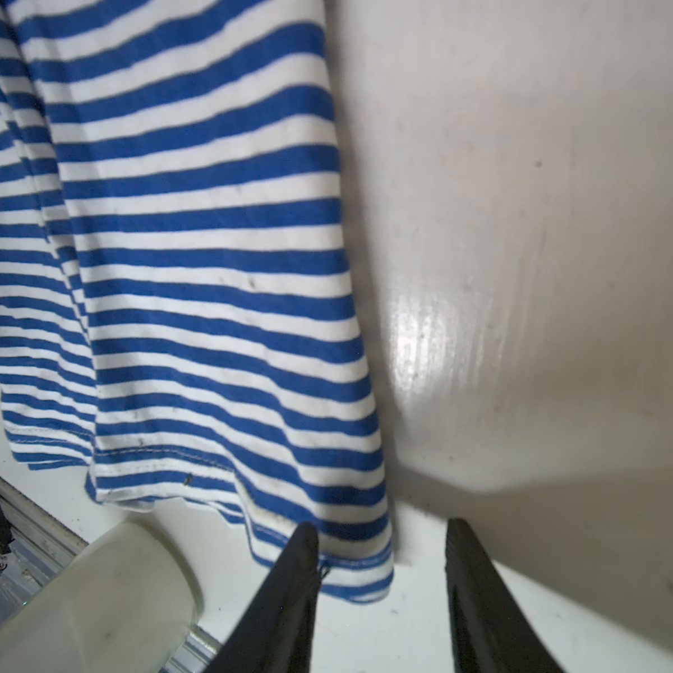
What's the hand-relative offset to the cloth @ (119,134)? -> 0.068 meters left, 0.087 meters up and 0.047 meters forward in the gripper frame.
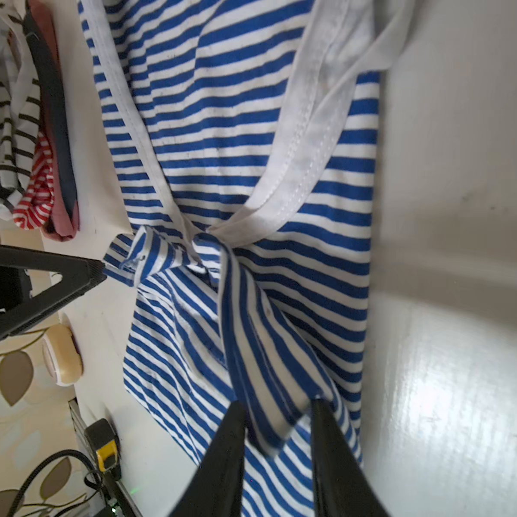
What's the hand-relative offset to the cloth @ (239,88)? -> 0.016 meters left, 0.092 meters up and 0.088 meters forward in the gripper frame.
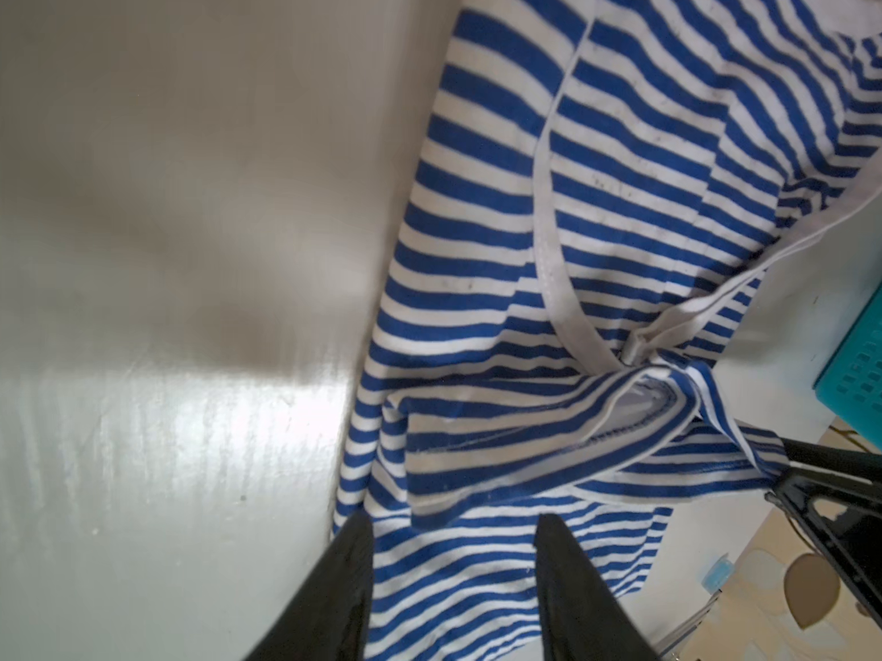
What's the hand-relative offset to the cloth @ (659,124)? -> 0.067 meters right, 0.085 meters up and 0.076 meters forward in the gripper frame.
